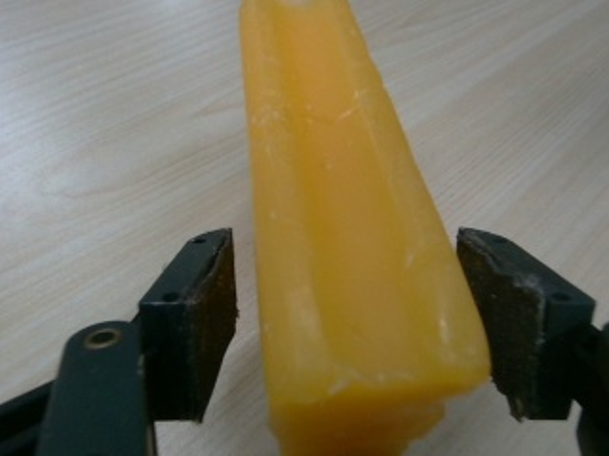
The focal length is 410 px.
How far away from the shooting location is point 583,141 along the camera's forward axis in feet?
0.658

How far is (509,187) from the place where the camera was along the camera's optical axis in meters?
0.180

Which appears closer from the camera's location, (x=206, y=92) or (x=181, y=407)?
(x=181, y=407)

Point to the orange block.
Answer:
(356, 276)

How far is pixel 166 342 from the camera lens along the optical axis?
69mm

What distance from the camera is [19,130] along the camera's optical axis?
0.601ft

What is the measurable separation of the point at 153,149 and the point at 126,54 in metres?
0.080

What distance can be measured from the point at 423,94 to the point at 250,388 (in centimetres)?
17.5

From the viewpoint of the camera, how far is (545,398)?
0.232 ft

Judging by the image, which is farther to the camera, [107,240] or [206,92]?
[206,92]

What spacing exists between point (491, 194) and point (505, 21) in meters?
0.165

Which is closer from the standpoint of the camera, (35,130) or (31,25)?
(35,130)

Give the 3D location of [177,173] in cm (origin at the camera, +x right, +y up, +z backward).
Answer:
(-5.2, 2.2, -17.2)

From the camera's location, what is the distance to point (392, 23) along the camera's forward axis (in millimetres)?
264

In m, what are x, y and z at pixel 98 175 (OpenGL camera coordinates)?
(-0.083, 0.021, -0.168)

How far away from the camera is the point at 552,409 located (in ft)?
0.233

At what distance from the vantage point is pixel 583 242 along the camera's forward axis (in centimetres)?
16.3

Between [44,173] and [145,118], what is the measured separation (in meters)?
0.049
